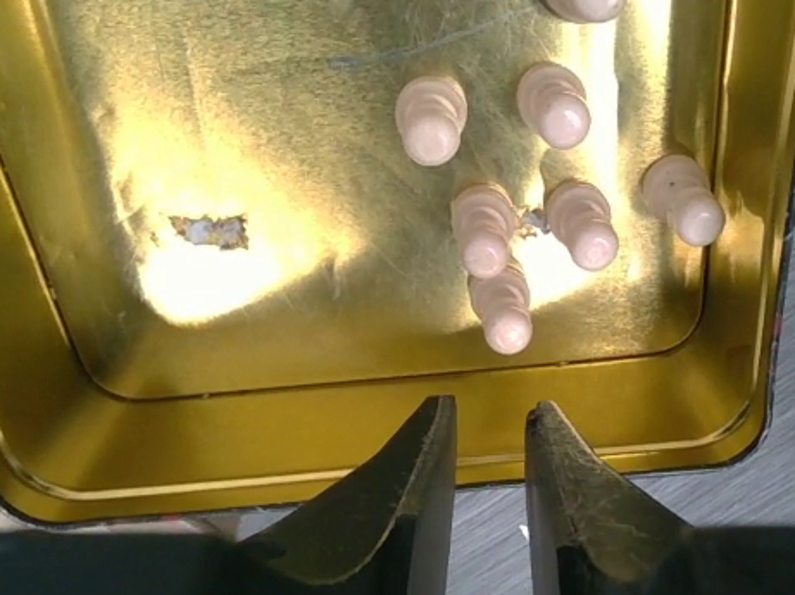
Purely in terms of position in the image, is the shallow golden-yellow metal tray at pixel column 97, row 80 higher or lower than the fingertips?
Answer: In the image, the shallow golden-yellow metal tray at pixel column 97, row 80 appears higher than the fingertips.
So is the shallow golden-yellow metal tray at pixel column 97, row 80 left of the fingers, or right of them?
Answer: Left, no doubt.
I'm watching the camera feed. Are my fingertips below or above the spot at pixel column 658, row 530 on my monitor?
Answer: The fingertips appear above the spot at pixel column 658, row 530 in the photo.
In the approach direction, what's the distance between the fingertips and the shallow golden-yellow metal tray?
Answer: Around 6.6 cm to go.
